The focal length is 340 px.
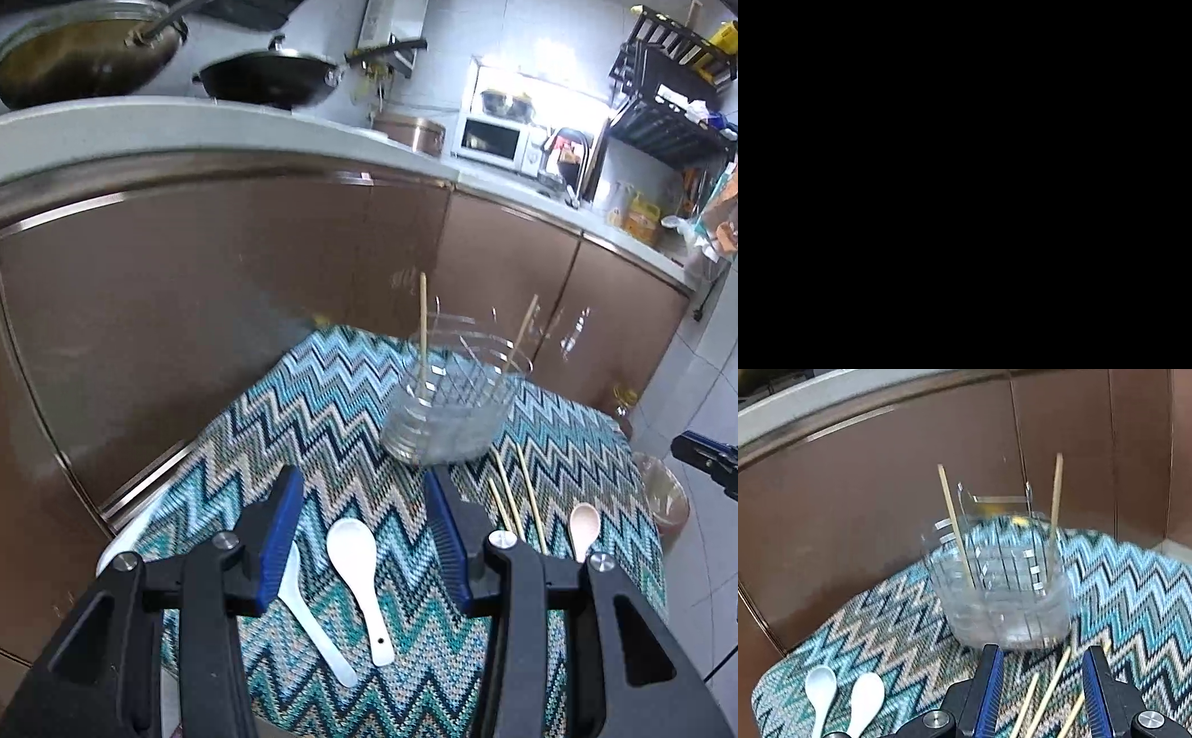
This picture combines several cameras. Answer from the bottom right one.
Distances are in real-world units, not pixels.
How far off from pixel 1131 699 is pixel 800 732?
0.395 m

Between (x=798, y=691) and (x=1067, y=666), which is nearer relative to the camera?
(x=1067, y=666)

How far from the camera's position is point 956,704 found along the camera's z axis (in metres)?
0.086

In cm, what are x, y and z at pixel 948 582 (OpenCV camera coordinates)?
(-1.7, 2.9, 33.8)

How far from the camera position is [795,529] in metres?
0.478

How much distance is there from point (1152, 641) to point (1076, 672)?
3.69 inches

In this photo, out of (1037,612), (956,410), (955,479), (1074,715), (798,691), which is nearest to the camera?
(1074,715)

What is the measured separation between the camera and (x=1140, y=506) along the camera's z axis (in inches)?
36.30

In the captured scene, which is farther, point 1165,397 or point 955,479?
point 1165,397

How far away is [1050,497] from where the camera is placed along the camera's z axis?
722mm

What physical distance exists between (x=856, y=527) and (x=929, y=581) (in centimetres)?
14.8

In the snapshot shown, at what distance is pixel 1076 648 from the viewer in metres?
0.348

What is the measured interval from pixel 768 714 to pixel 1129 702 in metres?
0.460

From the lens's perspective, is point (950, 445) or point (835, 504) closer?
point (835, 504)

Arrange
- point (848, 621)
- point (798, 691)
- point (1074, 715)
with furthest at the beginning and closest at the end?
1. point (848, 621)
2. point (798, 691)
3. point (1074, 715)

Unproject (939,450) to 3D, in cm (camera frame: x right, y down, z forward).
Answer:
(-4.8, -17.2, 55.4)

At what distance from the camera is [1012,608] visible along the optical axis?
331 mm

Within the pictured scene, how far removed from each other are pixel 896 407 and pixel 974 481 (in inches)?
7.91

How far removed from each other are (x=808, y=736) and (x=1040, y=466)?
0.625 metres

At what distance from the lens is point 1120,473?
0.815 m

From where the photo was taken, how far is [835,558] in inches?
20.76

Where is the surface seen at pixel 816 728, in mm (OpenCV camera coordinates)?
(-181, 191, 326)

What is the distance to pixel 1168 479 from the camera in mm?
959
